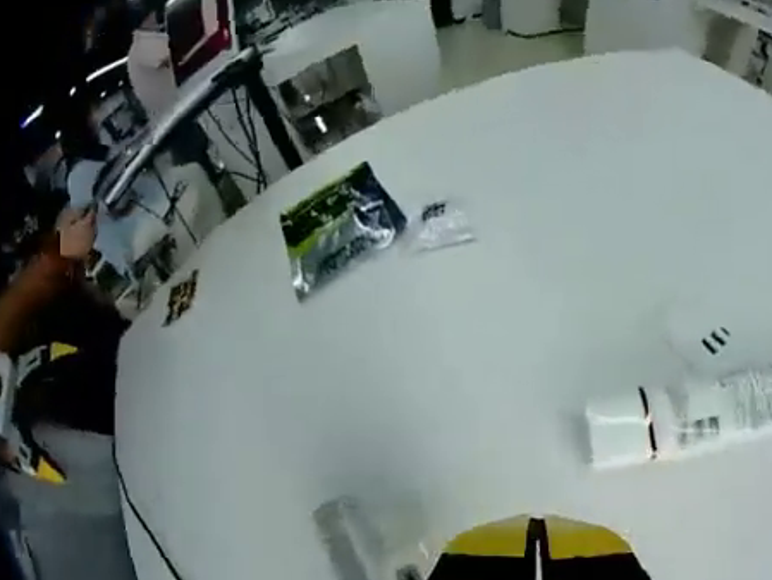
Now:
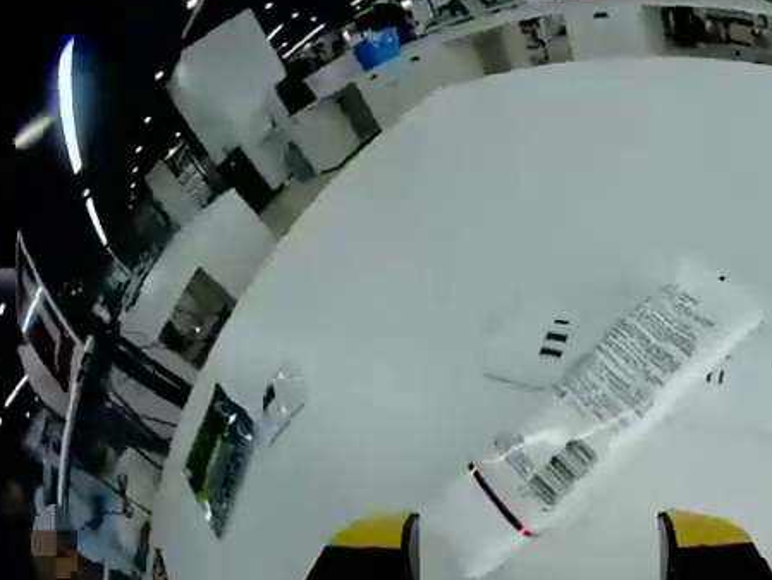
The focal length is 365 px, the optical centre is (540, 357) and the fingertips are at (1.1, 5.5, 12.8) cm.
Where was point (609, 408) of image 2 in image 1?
[742, 412]
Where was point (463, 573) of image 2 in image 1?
[590, 461]
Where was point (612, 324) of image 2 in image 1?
[765, 362]
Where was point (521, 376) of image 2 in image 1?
[682, 350]
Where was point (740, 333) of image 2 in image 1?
out of view
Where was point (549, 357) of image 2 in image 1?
[706, 348]
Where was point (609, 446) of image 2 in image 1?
[728, 434]
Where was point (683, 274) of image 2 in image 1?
out of view
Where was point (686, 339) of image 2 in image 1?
out of view
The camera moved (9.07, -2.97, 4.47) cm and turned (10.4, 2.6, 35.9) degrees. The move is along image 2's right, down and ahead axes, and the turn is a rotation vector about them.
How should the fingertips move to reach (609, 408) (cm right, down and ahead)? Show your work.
In image 1: (742, 412)
Lens distortion: too large to triangulate
Estimated depth ≈ 17.1 cm
Right of the camera = (x - centre x) · depth / focal length = (609 - 540) · 17.1 / 365 = 3.2 cm
Down from the camera = (y - centre y) · depth / focal length = (408 - 357) · 17.1 / 365 = 2.4 cm
From the fingertips = (right, down, depth) - fingertips = (3.2, 2.4, 17.1) - (1.1, 5.5, 12.8) = (2.1, -3.1, 4.3) cm
Would closing now pinch that exact spot? no
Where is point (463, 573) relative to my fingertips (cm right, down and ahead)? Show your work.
In image 1: (590, 461)
Lens distortion: too large to triangulate
Estimated depth ≈ 14.8 cm
Right of the camera ≈ -3.7 cm
Down from the camera ≈ 10.2 cm
From the fingertips = (right, down, depth) - fingertips = (-3.7, 10.2, 14.8) - (1.1, 5.5, 12.8) = (-4.8, 4.7, 2.0) cm
Would closing now pinch that exact spot? no
